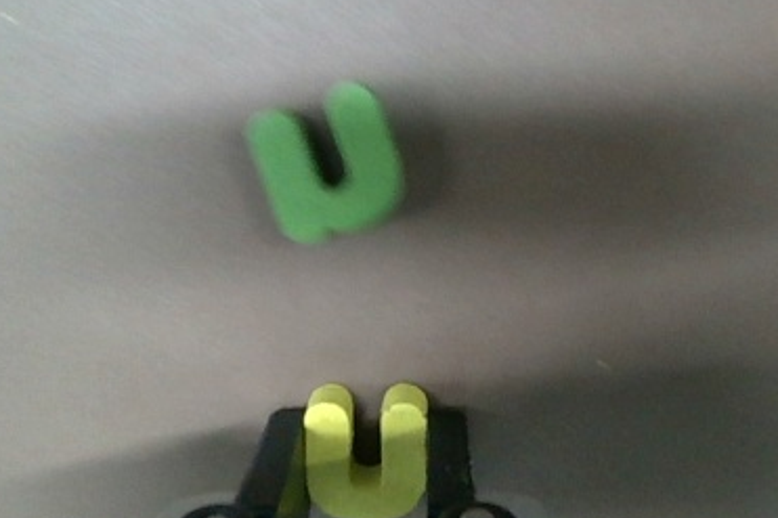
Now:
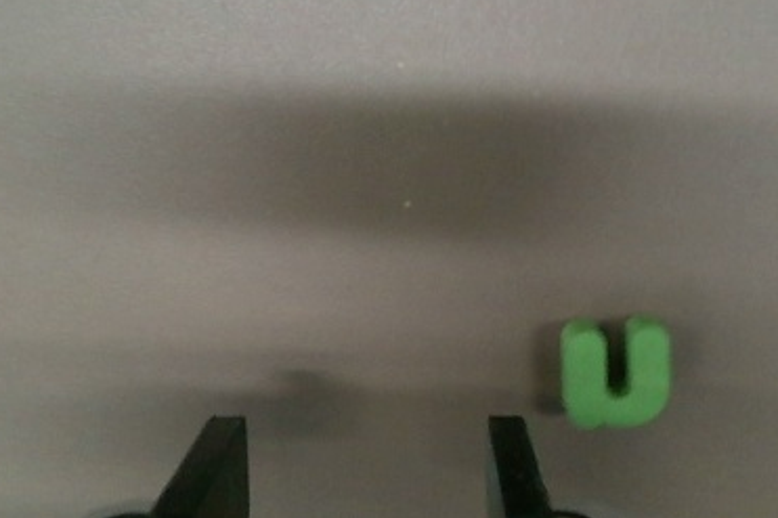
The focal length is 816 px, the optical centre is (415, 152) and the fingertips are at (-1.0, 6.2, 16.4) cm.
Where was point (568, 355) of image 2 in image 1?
[260, 156]
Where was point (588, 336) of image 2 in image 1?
[271, 121]
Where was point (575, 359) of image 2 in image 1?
[268, 157]
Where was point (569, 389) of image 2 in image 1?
[274, 197]
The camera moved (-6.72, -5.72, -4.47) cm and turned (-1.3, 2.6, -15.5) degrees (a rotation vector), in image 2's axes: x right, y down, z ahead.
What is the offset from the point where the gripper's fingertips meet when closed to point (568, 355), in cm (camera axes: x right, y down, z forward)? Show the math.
Same point in image 1: (260, 156)
Lens distortion: small
With the camera's turn undone = (260, 156) rotated by (1.3, -2.6, 15.5) degrees = (229, 91)
Disparity in x = 229 - 568 = -339 px
Pixels from centre = 229 - 415 = -186 px
Depth = (focal length * move right - pixels from centre * move ahead) / disparity = (816 * (-6.72) - (-186) * (-4.47)) / (-339) = (-5483.52 - 831.42) / (-339) = -6314.94 / (-339) = 18.6 cm
Right of the camera = (x - centre x) * depth / focal length = (568 - 415) * 18.6 / 816 = 3.5 cm
Down from the camera = (y - centre y) * depth / focal length = (355 - 152) * 18.6 / 816 = 4.6 cm
From the fingertips = (right, down, depth) - fingertips = (3.5, 4.6, 18.6) - (-1.0, 6.2, 16.4) = (4.5, -1.6, 2.2) cm
Between the fingers? no
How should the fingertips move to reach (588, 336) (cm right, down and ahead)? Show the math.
Same point in image 1: (271, 121)
Lens distortion: small
With the camera's turn undone = (271, 121) rotated by (1.3, -2.6, 15.5) degrees = (249, 60)
Disparity in x = 249 - 588 = -339 px
Pixels from centre = 249 - 415 = -166 px
Depth = (focal length * move right - pixels from centre * move ahead) / disparity = (816 * (-6.72) - (-166) * (-4.47)) / (-339) = (-5483.52 - 742.02) / (-339) = -6225.54 / (-339) = 18.4 cm
Right of the camera = (x - centre x) * depth / focal length = (588 - 415) * 18.4 / 816 = 3.9 cm
Down from the camera = (y - centre y) * depth / focal length = (336 - 152) * 18.4 / 816 = 4.1 cm
From the fingertips = (right, down, depth) - fingertips = (3.9, 4.1, 18.4) - (-1.0, 6.2, 16.4) = (4.9, -2.1, 2.0) cm
Between the fingers? no
